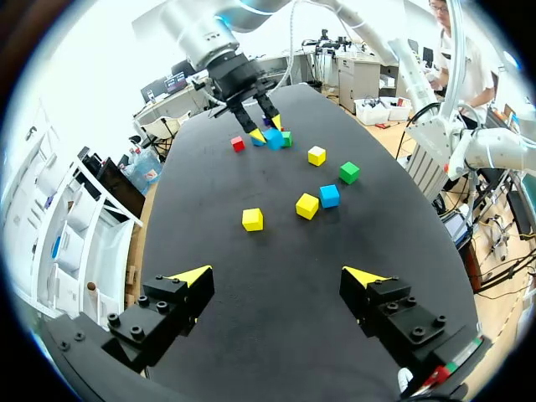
Query: Before the grasp: does the yellow cube at (307, 203) fit within a 1.7 cm grip aperture?
Result: no
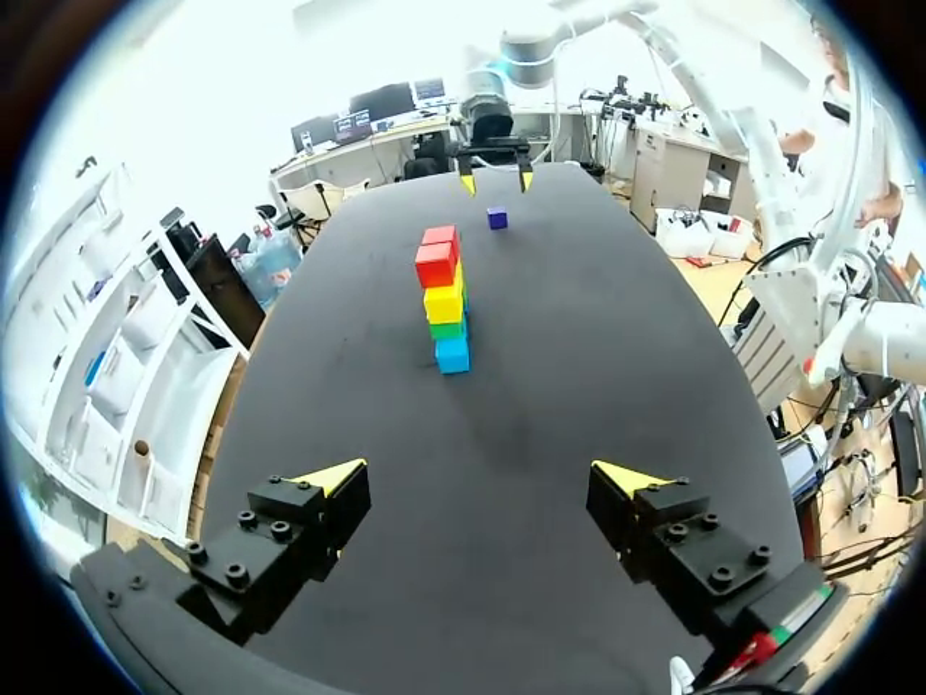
Query: Before the grasp: does the red cube at (436, 259) fit within a 6 cm grip aperture?
Result: yes
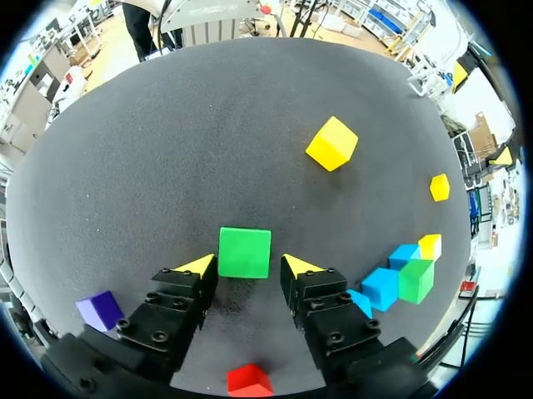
Query: Before the grasp: does the green cube at (243, 247) fit within a 1.3 cm grip aperture?
Result: no
